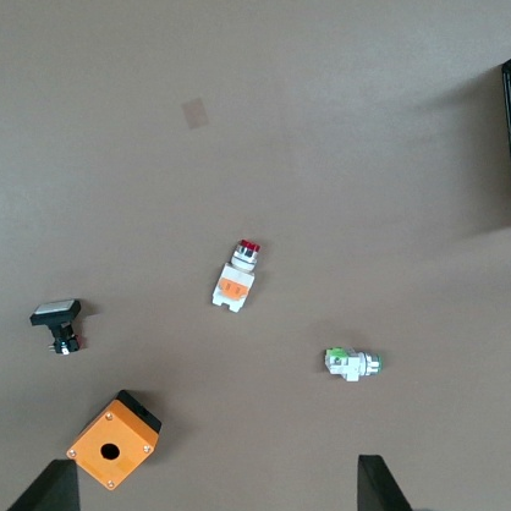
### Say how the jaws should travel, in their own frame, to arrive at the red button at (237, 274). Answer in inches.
Left by 0.2 in / up by 1.8 in / forward by 15.3 in.

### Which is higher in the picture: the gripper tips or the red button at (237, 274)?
The red button at (237, 274).

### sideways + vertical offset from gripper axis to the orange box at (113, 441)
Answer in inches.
Left by 5.9 in / down by 5.8 in.

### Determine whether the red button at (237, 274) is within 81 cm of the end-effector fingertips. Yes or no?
Yes.

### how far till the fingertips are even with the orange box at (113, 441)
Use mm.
371 mm.

